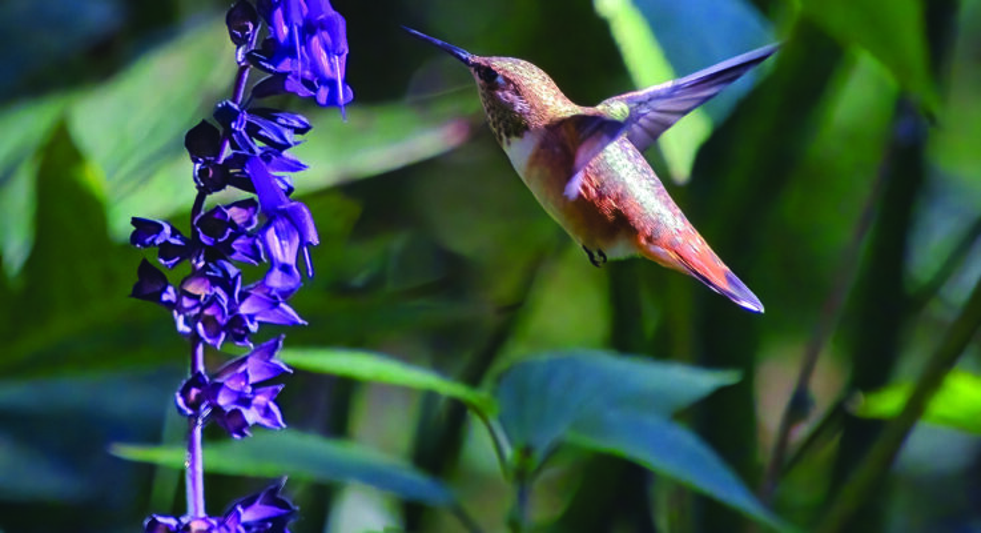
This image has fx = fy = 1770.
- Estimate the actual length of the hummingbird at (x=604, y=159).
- 3.3 inches
